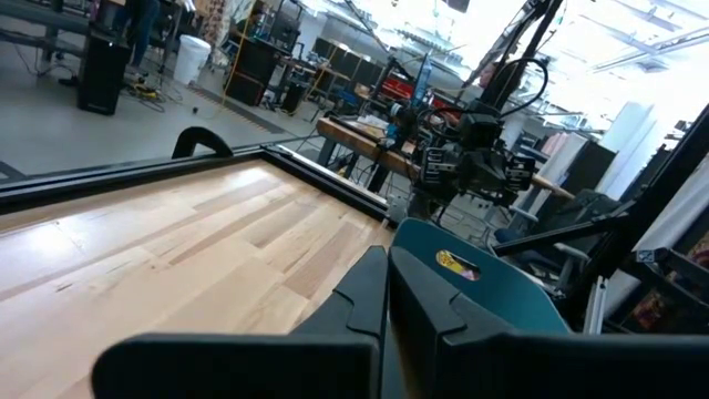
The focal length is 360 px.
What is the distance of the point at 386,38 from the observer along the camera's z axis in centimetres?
525.3

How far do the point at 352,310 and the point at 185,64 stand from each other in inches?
225.23

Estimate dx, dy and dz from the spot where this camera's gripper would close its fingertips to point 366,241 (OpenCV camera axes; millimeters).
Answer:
(7, 50, 536)

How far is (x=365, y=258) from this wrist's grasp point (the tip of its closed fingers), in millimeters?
18

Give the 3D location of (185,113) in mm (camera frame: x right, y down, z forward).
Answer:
(-1890, -983, 3939)

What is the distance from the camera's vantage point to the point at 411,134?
6.191ft

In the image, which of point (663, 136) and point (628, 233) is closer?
point (628, 233)

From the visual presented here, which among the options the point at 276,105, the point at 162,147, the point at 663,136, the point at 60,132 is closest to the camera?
the point at 60,132

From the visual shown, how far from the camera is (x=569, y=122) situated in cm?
495.6

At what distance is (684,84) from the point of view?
4104 mm

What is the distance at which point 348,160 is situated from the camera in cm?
282.2

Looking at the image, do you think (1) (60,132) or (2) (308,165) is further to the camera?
(1) (60,132)

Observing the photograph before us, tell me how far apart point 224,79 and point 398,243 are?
5.711 meters

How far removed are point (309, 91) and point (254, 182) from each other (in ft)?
17.739

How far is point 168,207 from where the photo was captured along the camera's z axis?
45.7 cm

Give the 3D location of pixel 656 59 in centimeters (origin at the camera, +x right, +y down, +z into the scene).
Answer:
(371.3, -177.5, 439.5)

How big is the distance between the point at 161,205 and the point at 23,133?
8.266 ft

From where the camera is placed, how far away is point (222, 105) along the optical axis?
4.922 meters

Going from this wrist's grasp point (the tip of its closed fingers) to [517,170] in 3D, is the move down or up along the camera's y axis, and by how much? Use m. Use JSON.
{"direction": "up", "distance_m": 0.071}

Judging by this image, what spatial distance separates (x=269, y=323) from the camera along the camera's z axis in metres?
0.354

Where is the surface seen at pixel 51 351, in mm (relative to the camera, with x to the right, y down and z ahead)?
(-205, 100, 238)

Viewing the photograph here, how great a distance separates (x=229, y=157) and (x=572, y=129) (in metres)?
5.394

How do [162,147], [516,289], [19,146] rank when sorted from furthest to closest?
[162,147] > [19,146] > [516,289]

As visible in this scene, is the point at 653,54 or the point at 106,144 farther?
the point at 653,54

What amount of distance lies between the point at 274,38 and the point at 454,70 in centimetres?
266.8

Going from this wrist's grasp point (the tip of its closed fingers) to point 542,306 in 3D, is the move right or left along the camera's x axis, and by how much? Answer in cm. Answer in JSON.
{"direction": "right", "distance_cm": 19.4}

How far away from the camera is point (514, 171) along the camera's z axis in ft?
1.874
